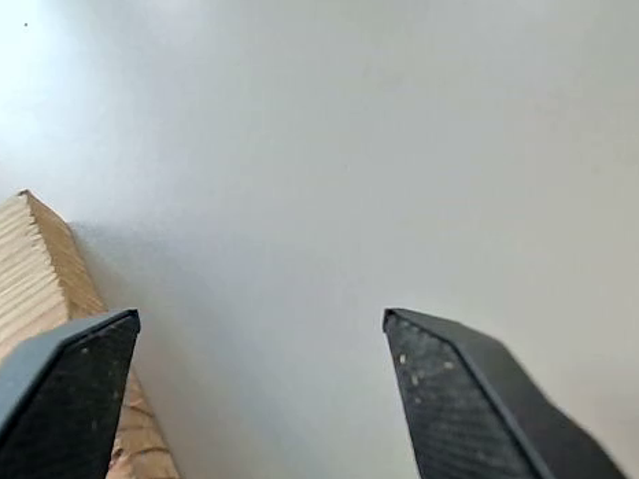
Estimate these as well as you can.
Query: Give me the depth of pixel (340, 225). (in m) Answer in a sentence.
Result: Judging by eye, pixel (340, 225) is 0.142 metres from the camera.
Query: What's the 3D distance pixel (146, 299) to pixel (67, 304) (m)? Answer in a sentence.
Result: The 3D distance between pixel (146, 299) and pixel (67, 304) comes to 0.024 metres.
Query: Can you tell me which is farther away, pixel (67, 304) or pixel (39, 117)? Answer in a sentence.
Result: Of pixel (67, 304) and pixel (39, 117), the camera is farther from pixel (39, 117).
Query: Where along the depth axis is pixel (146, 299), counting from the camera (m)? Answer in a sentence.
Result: The distance from the camera to pixel (146, 299) is 0.134 metres.
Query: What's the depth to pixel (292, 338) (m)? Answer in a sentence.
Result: The image puts pixel (292, 338) at a depth of 0.121 metres.
